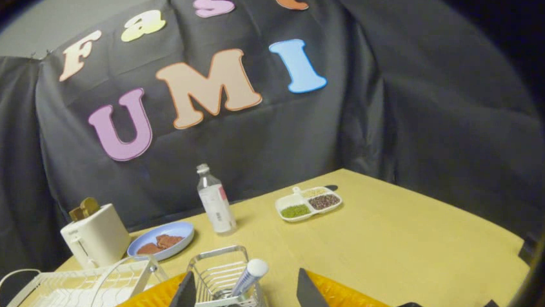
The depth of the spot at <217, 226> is 0.440m.
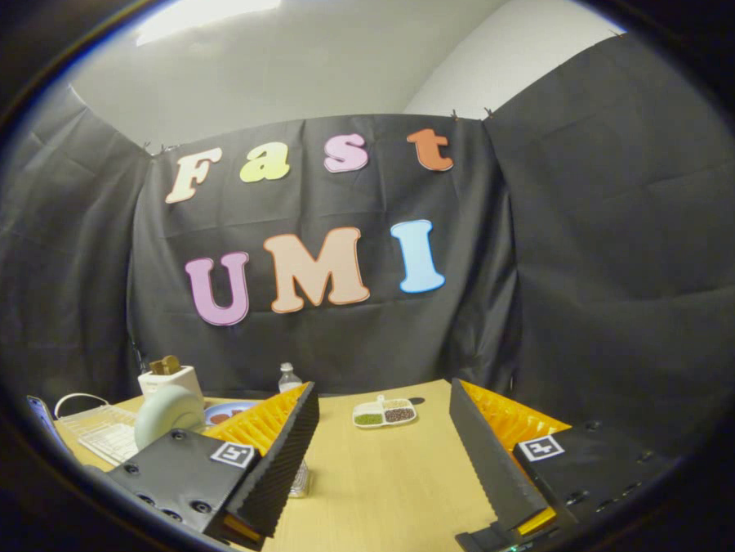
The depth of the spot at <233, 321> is 0.915m.
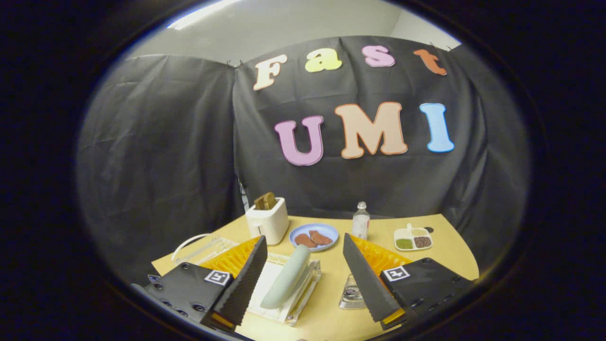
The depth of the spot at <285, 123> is 0.868m.
